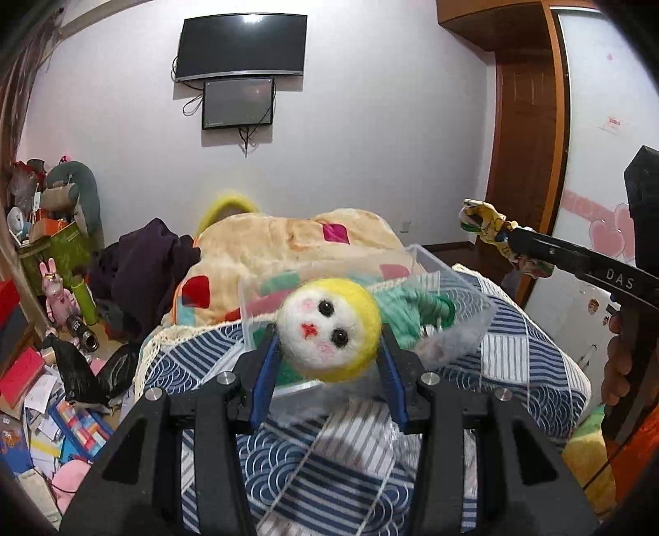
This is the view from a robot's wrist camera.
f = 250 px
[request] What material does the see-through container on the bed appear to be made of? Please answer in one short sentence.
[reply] The container appears to be made of clear plastic.
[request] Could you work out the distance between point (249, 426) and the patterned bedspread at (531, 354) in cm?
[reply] 35.3 centimeters
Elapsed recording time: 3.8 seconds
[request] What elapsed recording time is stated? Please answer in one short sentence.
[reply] The stated elapsed recording time is 3.8 seconds.
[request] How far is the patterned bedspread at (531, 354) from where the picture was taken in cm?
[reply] 24.4 centimeters
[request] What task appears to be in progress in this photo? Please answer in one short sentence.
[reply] A gripper appears to be picking up or placing a round plush toy at the container on the bed.
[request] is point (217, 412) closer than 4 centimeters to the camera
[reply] No
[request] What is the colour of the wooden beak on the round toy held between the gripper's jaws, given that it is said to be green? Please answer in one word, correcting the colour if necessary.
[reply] Red.
